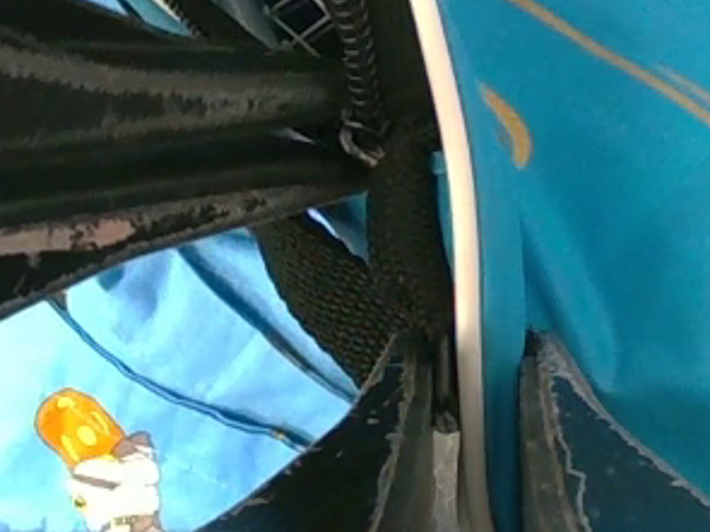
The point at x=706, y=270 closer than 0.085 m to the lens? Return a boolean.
false
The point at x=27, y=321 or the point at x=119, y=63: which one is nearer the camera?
the point at x=119, y=63
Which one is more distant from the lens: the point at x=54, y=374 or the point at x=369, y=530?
the point at x=54, y=374
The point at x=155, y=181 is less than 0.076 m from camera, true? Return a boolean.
false
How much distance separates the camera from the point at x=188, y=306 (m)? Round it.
0.31 m
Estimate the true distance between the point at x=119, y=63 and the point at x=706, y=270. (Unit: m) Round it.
0.09 m
